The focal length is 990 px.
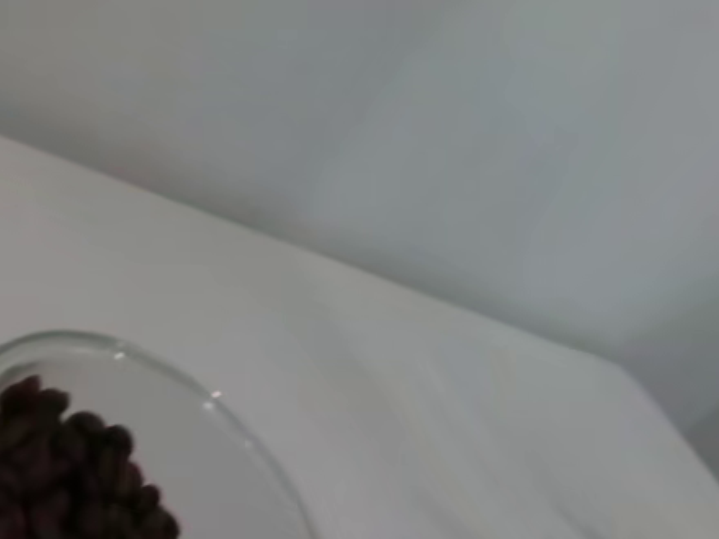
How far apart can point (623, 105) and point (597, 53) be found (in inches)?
2.34

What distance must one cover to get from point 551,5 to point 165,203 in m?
0.225

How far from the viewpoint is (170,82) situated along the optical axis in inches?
17.47

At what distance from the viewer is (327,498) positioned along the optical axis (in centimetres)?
38.8

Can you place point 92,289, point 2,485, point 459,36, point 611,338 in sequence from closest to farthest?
point 2,485
point 92,289
point 459,36
point 611,338

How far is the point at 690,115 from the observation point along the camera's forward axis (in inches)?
26.52

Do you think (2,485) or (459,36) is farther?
(459,36)

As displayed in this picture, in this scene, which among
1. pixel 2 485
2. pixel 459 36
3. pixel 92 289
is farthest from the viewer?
pixel 459 36

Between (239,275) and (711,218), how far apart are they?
459 mm

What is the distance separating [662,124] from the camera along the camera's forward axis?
2.183 feet

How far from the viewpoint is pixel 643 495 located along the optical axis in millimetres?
690

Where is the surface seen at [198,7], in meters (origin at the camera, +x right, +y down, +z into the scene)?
(-0.068, -0.110, 0.421)

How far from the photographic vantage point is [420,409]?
1.709 feet

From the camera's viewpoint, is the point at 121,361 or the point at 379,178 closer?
the point at 121,361

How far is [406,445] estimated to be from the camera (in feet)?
1.561

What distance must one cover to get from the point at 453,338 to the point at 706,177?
24.2 centimetres

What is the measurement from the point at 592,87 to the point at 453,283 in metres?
0.161

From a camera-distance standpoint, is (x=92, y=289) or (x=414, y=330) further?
(x=414, y=330)

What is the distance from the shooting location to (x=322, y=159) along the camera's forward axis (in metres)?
0.530

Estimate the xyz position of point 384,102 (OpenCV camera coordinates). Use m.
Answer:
(0.013, -0.086, 0.521)

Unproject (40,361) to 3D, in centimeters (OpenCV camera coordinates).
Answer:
(-6.3, 1.8, 19.3)

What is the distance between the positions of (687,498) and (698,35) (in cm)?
35.0

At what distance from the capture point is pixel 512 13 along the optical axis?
521 millimetres
